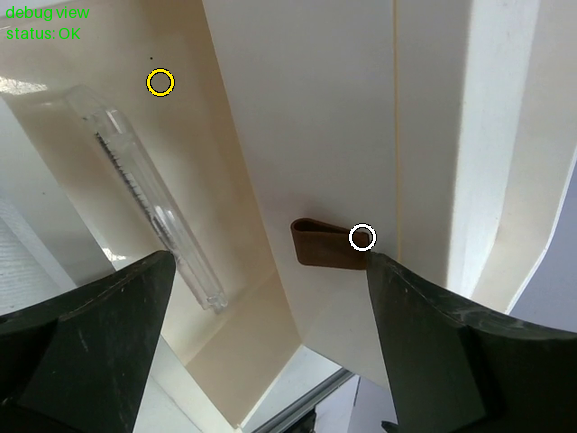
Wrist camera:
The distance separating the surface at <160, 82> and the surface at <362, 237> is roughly 136 millimeters.
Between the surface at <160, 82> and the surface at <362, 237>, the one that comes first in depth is the surface at <362, 237>.
